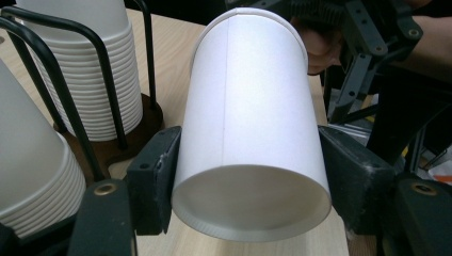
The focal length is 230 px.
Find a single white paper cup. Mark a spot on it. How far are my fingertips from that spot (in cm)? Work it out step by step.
Where the fingertips would meet: pixel (245, 143), depth ≈ 11.4 cm
Single white paper cup: pixel (251, 123), depth ≈ 6.7 cm
Ahead = object depth − fingertip depth = 6.7 − 11.4 = -4.7 cm
Right of the fingertips ≈ -0.2 cm
Down from the fingertips ≈ -0.9 cm
Total distance = √(ahead² + right² + down²) = √((-4.7)² + (-0.2)² + (-0.9)²) = 4.8 cm
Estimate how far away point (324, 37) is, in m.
0.19
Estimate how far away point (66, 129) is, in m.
0.22
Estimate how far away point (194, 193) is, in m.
0.07
